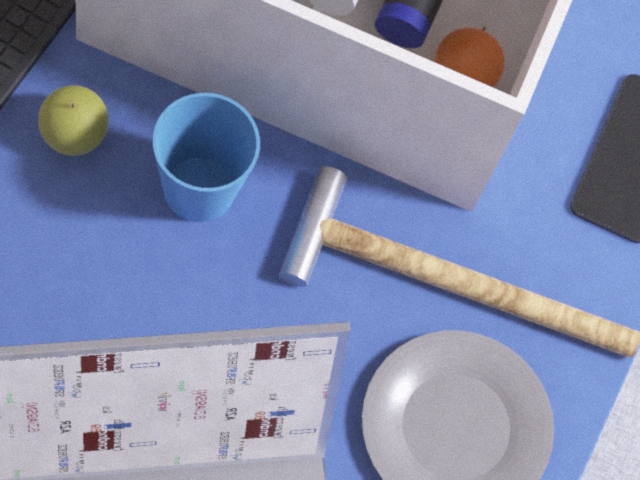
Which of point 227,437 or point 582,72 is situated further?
point 582,72

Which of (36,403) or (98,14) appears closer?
(36,403)

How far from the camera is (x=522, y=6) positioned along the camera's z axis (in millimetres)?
1806

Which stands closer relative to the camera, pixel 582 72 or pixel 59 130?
pixel 59 130

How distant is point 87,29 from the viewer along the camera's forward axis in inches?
67.43

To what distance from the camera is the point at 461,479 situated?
1.634m

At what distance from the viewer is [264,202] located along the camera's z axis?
5.599ft

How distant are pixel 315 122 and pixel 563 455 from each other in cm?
37.0

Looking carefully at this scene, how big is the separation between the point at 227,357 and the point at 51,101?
345 millimetres

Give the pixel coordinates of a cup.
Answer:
(204, 154)

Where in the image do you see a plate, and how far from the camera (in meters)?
[457, 412], 1.654 meters

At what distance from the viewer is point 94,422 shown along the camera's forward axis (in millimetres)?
1507

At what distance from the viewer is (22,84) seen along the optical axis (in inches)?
67.69

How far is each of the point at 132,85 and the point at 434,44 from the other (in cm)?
28.9

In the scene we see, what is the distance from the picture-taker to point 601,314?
170.7 centimetres

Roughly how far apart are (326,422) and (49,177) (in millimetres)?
349

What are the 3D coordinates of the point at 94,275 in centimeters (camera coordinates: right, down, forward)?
(-20.0, 3.1, 166.3)

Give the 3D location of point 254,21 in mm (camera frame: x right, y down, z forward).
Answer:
(-55, -183, 1569)

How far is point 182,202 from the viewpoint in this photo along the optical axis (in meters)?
1.640
